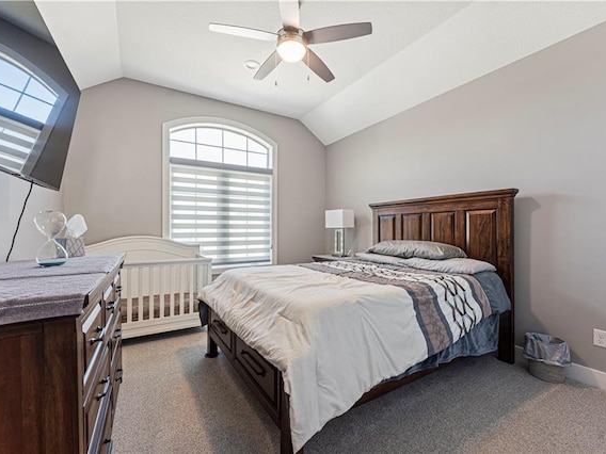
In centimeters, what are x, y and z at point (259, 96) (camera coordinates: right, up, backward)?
(-60, 184, -400)

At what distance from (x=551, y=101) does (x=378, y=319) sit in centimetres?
247

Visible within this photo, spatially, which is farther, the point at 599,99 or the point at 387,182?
the point at 387,182

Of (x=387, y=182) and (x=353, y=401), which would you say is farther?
(x=387, y=182)

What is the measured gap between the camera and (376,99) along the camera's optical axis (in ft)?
12.3

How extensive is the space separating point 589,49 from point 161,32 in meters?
3.66

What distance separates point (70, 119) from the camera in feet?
6.66

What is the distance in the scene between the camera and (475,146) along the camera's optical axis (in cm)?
294

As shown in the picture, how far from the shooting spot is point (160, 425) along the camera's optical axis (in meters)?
1.73

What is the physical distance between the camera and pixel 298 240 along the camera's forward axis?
4883mm

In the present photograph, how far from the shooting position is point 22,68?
1247 millimetres

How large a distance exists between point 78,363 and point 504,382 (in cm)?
273

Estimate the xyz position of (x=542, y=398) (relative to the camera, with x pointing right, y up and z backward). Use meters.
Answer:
(1.70, -1.21, -1.96)

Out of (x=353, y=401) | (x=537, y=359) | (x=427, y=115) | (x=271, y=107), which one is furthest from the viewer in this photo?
(x=271, y=107)

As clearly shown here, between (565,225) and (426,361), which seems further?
(565,225)

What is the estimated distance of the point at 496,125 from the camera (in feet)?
9.07

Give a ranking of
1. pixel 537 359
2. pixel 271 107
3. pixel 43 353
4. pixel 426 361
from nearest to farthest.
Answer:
pixel 43 353 < pixel 426 361 < pixel 537 359 < pixel 271 107

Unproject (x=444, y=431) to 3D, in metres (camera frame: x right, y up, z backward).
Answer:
(0.83, -1.20, -1.64)

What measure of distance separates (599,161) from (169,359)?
3.91m

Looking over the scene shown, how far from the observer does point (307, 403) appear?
130cm

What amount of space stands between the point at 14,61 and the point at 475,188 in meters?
3.47

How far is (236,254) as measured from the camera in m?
4.41

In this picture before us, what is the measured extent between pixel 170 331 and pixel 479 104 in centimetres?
418
